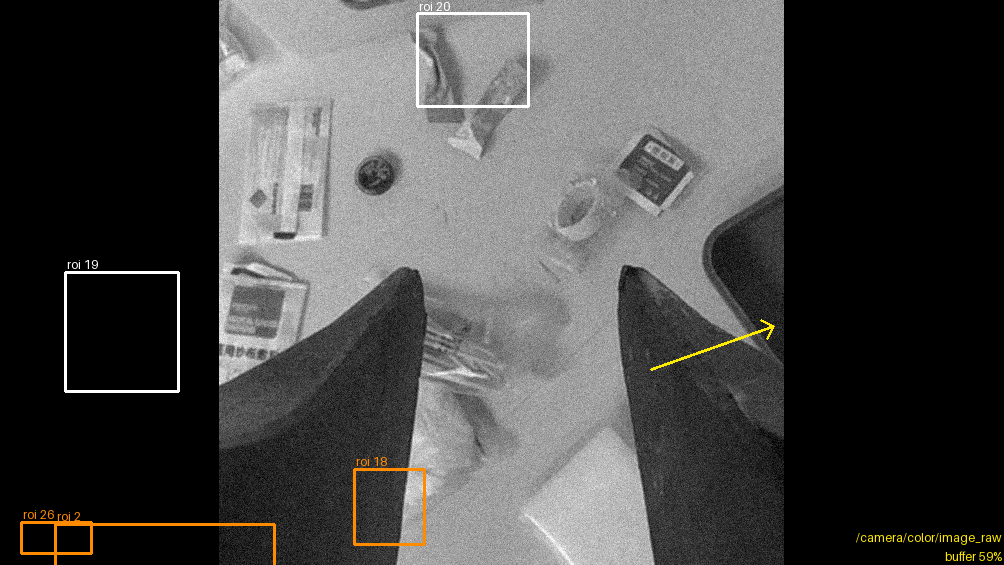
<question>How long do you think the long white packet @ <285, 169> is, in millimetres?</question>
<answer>102</answer>
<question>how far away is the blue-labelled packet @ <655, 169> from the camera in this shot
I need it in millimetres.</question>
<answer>442</answer>
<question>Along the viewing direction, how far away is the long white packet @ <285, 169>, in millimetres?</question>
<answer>486</answer>
